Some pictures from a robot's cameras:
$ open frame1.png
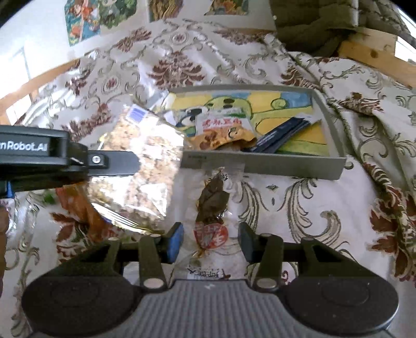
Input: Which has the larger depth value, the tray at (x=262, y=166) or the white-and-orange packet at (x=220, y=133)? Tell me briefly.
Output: The white-and-orange packet, by depth.
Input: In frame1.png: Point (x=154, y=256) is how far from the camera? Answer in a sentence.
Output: That's 7.2 centimetres.
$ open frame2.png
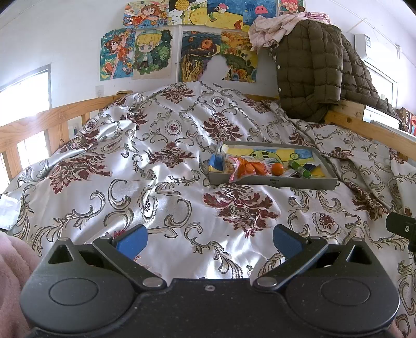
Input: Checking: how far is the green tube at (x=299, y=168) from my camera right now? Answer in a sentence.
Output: The green tube at (x=299, y=168) sits about 48.6 centimetres away.
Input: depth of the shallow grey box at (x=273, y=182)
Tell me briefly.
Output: 47.5 centimetres or so.
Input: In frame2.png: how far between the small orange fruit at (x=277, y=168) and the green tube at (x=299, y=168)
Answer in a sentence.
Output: It's about 6.1 centimetres.
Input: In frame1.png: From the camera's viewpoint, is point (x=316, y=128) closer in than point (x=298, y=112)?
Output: yes
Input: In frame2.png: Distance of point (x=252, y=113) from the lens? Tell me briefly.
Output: Depth: 84.6 centimetres.
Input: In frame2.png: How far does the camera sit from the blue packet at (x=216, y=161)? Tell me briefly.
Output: 58.6 centimetres from the camera.
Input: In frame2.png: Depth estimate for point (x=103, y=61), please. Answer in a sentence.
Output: I'd say 101.1 centimetres.
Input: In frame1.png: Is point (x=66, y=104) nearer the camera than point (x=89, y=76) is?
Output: yes
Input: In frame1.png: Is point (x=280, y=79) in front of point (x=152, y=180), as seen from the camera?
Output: no
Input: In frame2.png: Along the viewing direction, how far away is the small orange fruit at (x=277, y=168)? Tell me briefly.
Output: 49.8 centimetres or so.
